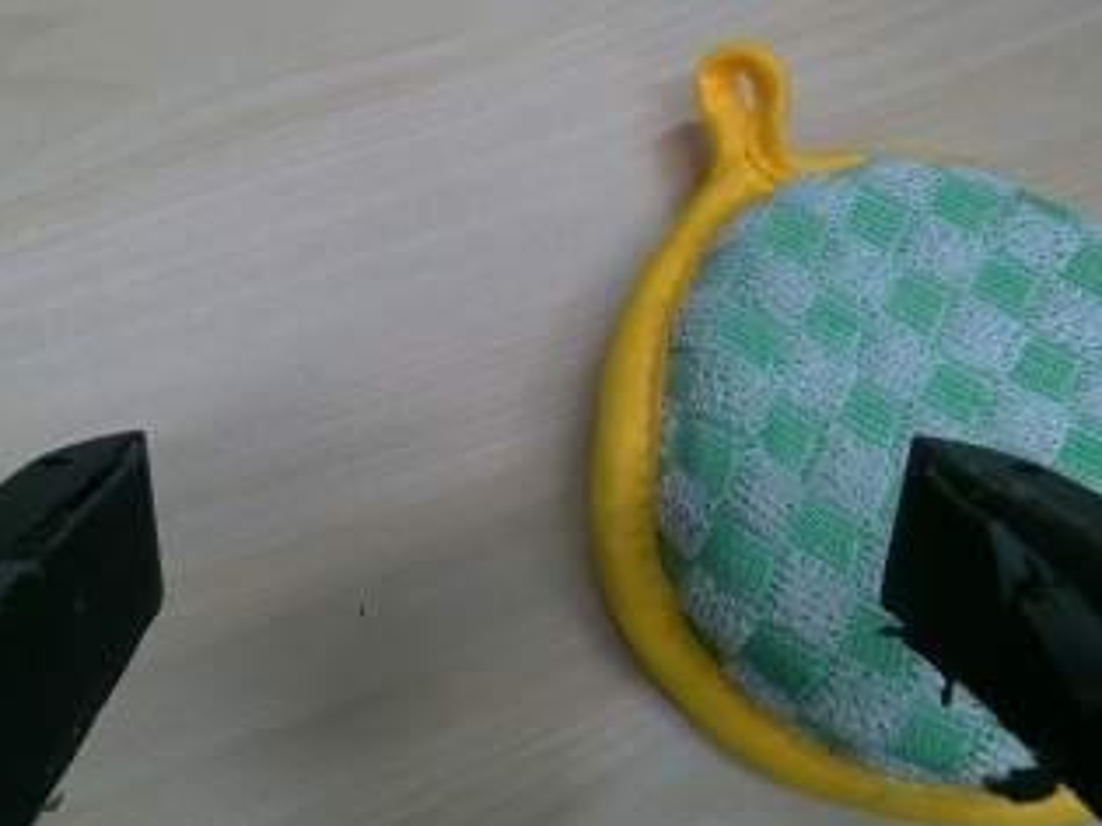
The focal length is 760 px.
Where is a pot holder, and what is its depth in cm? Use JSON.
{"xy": [876, 306], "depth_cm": 14.3}
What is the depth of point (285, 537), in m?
0.142
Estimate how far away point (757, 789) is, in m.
0.139
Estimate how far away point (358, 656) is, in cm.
13.9
